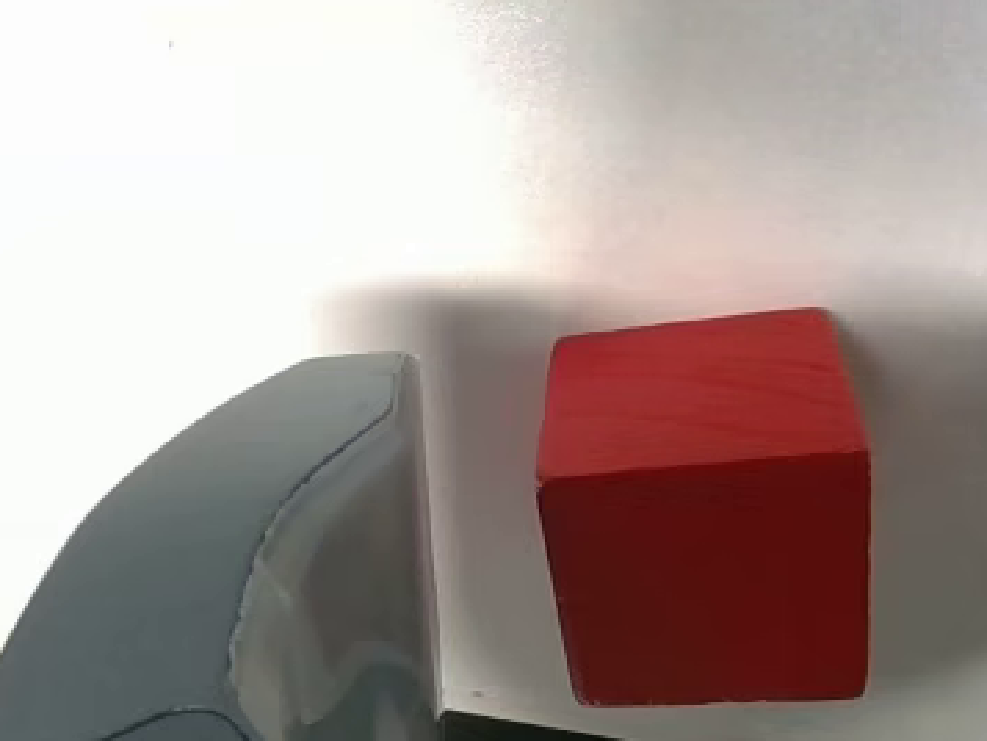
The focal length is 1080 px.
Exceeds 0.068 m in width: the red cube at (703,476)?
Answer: No.
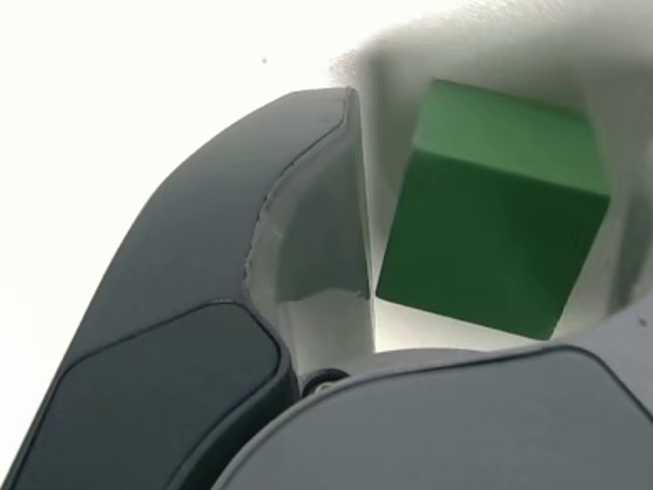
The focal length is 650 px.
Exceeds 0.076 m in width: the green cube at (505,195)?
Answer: No.
